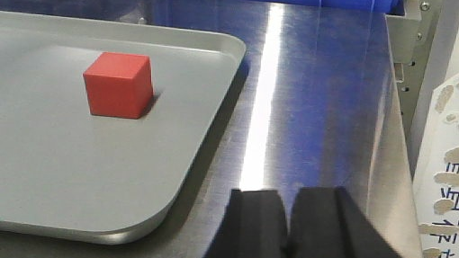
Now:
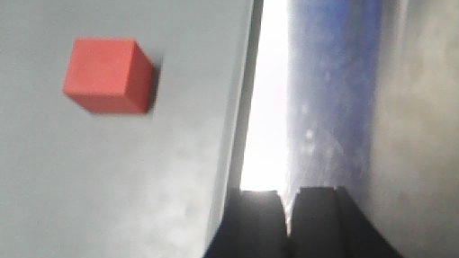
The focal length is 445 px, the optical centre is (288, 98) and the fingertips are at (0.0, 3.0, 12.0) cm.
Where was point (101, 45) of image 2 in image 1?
[122, 56]
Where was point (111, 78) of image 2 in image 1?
[123, 70]
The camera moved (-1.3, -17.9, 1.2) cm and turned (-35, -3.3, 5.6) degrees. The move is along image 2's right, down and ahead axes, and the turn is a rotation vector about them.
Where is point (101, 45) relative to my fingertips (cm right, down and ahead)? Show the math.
Same point in image 1: (122, 56)
Lens distortion: small
Corrected for the turn = (122, 56) rotated by (35, 3.3, -5.6) degrees = (89, -251)
Disparity in y = -251 − 45 = -296 px
Pixels from centre = -251 − 98 = -349 px
Depth = (focal length × move down − pixels from centre × move ahead) ÷ disparity = (445 × (-17.9) − (-349) × 1.2) ÷ (-296) = (-7965.5 − (-418.8)) ÷ (-296) = -7546.7 ÷ (-296) = 25.5 cm
Right of the camera = (x − centre x) × depth ÷ focal length = (101 − 288) × 25.5 ÷ 445 = -10.7 cm
Down from the camera = (y − centre y) × depth ÷ focal length = (45 − 98) × 25.5 ÷ 445 = -3.0 cm
From the fingertips = (right, down, depth) − fingertips = (-10.7, -3.0, 25.5) − (0.0, 3.0, 12.0) = (-10.7, -6.0, 13.5) cm
Would the fingertips close on that exact spot? no
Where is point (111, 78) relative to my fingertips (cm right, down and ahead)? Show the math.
Same point in image 1: (123, 70)
Lens distortion: small
Corrected for the turn = (123, 70) rotated by (35, 3.3, -5.6) degrees = (96, -230)
Disparity in y = -230 − 78 = -308 px
Pixels from centre = -230 − 98 = -328 px
Depth = (focal length × move down − pixels from centre × move ahead) ÷ disparity = (445 × (-17.9) − (-328) × 1.2) ÷ (-308) = (-7965.5 − (-393.6)) ÷ (-308) = -7571.9 ÷ (-308) = 24.6 cm
Right of the camera = (x − centre x) × depth ÷ focal length = (111 − 288) × 24.6 ÷ 445 = -9.8 cm
Down from the camera = (y − centre y) × depth ÷ focal length = (78 − 98) × 24.6 ÷ 445 = -1.1 cm
From the fingertips = (right, down, depth) − fingertips = (-9.8, -1.1, 24.6) − (0.0, 3.0, 12.0) = (-9.8, -4.1, 12.6) cm
Would the fingertips close on that exact spot? no
